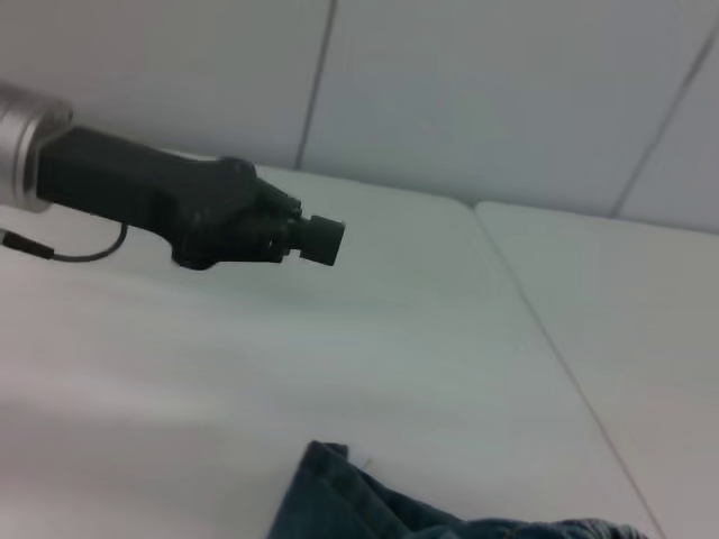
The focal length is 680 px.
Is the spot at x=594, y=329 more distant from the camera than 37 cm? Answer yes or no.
yes
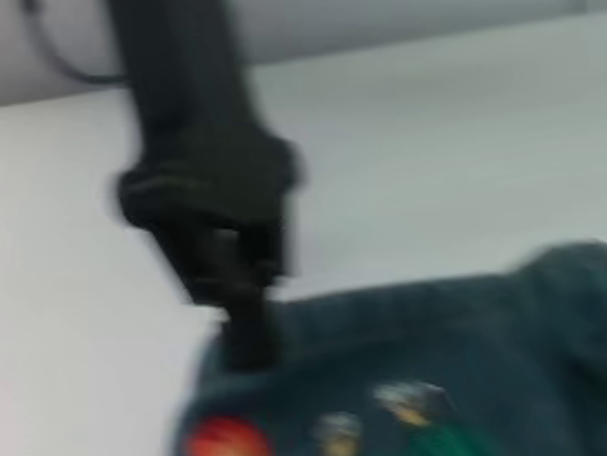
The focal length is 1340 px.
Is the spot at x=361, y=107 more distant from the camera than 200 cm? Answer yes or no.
no
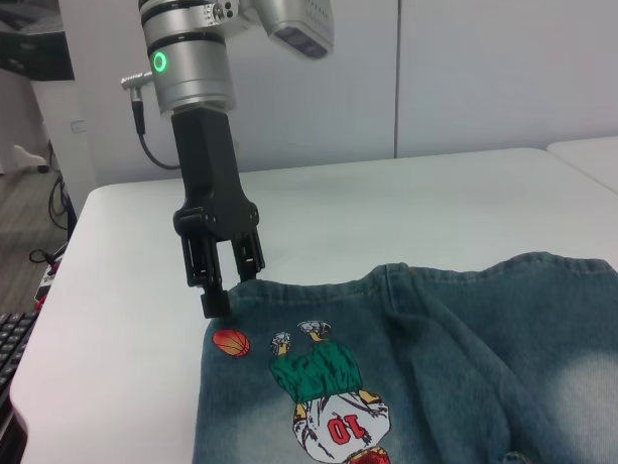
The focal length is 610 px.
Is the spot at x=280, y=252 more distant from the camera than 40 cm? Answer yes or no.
yes
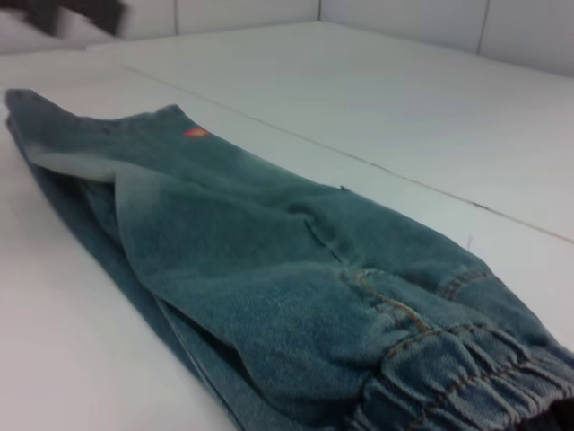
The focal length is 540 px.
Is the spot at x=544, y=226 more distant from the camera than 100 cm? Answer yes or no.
no
